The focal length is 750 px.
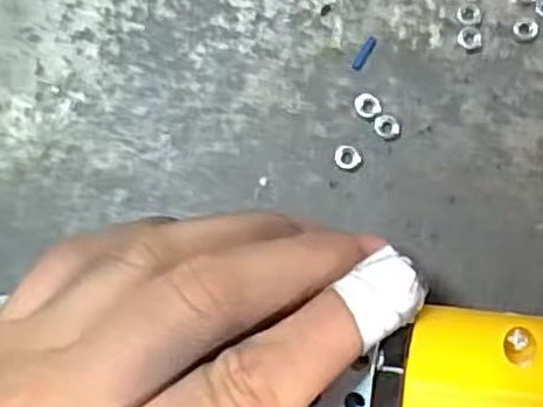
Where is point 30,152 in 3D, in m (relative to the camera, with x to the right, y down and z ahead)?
(-0.066, -0.015, 0.221)

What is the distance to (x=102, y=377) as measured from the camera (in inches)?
5.85

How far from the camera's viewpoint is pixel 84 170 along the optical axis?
21.8 cm

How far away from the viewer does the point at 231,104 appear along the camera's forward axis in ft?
0.707

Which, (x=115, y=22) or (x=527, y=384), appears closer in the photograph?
(x=527, y=384)

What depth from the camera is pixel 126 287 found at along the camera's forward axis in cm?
16.4

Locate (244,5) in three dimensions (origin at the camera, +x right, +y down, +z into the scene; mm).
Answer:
(-7, -57, 218)

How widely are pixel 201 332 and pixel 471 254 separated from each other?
8.8 cm

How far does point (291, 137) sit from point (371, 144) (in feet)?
0.075

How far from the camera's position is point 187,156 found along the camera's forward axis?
0.216m

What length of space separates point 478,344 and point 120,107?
120mm

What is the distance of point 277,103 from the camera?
21.4 cm

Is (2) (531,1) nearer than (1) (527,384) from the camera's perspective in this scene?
No

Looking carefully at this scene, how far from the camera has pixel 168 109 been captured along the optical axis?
21.7 cm

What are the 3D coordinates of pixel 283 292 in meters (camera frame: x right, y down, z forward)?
(0.003, 0.019, 0.159)

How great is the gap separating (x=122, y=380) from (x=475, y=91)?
12.3 cm

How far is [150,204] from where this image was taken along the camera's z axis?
0.216m

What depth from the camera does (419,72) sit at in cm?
21.0

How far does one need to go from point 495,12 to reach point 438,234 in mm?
66

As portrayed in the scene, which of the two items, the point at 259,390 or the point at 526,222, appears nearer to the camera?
the point at 259,390

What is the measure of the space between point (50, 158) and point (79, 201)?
0.049ft
